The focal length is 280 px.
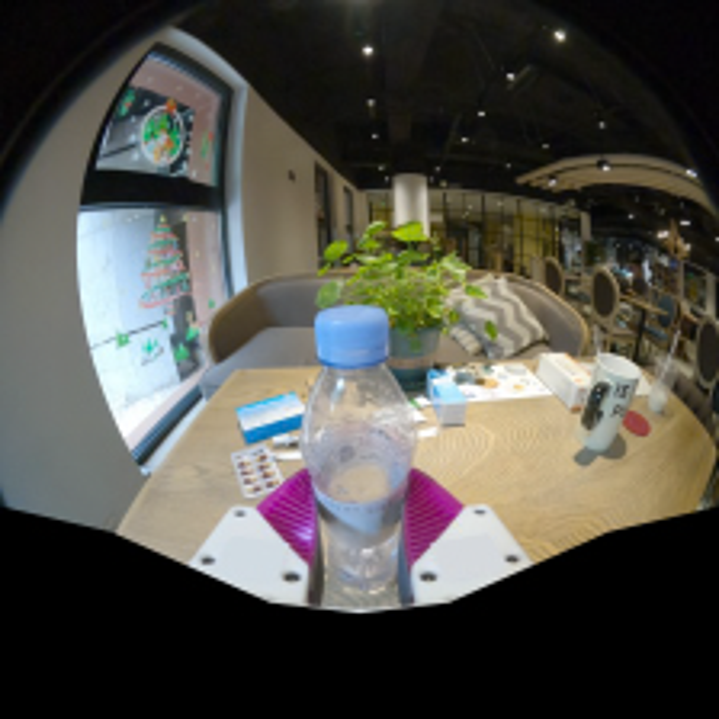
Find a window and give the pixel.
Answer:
(152, 274)

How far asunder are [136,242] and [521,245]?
6832 mm

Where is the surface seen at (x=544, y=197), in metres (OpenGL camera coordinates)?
(4.182, 3.673, -4.530)

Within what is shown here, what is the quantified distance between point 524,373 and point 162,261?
1423 millimetres

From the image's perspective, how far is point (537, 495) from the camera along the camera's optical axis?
9.91 inches

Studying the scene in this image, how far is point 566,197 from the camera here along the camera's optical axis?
14.060ft

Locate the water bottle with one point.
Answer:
(361, 450)

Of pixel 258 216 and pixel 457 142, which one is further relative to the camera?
pixel 457 142

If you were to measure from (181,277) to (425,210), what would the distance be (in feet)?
15.382

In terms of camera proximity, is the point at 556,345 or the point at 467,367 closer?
the point at 467,367

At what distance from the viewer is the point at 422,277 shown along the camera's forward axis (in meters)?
0.443

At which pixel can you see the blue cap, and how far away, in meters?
(351, 329), 0.089 meters

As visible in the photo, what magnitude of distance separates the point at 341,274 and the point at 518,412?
1293 mm

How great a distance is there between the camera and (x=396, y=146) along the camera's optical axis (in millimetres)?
3995

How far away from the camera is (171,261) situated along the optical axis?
105.3 cm

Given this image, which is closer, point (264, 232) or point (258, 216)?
point (258, 216)

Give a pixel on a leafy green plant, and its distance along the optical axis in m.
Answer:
(402, 284), 0.444 m

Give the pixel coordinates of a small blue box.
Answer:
[271, 415]

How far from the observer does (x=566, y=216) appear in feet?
15.469

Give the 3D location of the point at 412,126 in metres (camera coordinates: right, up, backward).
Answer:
(0.849, 3.838, -3.374)

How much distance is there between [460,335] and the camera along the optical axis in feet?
4.219

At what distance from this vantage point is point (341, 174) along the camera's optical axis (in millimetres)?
4275

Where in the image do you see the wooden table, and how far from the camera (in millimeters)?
[515, 467], 304 millimeters
